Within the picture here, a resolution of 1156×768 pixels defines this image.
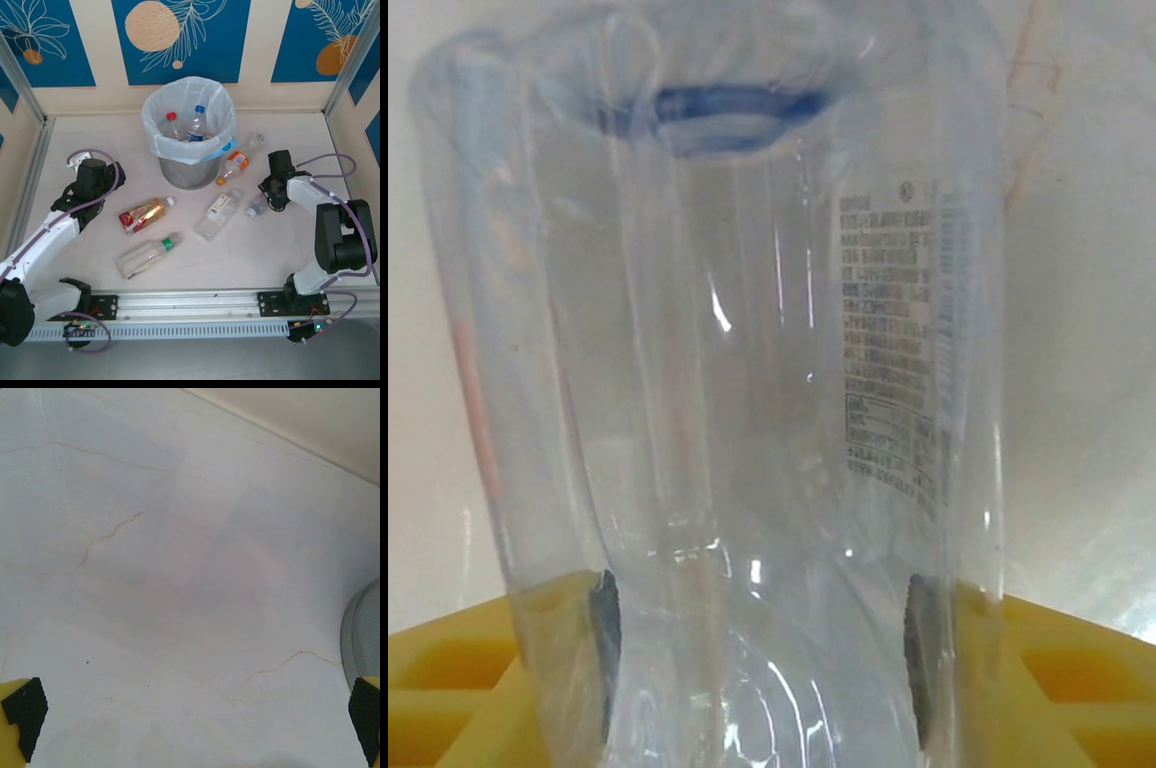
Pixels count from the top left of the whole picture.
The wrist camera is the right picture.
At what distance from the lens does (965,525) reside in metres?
0.111

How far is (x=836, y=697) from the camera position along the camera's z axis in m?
0.116

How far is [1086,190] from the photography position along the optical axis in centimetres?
9.7

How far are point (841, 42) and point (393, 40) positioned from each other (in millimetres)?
97

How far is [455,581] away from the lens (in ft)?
0.490

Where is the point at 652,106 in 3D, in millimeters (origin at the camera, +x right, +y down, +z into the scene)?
(-21, -49, 110)

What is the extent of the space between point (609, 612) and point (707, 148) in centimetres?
7.8

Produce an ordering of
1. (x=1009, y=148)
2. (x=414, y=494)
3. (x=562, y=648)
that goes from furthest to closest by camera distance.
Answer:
(x=414, y=494), (x=1009, y=148), (x=562, y=648)

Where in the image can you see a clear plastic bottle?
(732,366)

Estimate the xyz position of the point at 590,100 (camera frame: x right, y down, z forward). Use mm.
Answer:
(-33, -52, 114)

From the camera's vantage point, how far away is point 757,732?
121mm

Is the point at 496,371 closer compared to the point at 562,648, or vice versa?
the point at 562,648

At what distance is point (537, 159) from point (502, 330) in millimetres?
36

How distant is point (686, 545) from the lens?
12.2cm

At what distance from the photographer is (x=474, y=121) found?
12.3 cm

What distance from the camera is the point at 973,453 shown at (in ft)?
0.354

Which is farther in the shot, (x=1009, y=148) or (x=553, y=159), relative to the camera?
(x=553, y=159)

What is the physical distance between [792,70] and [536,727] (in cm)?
9.6
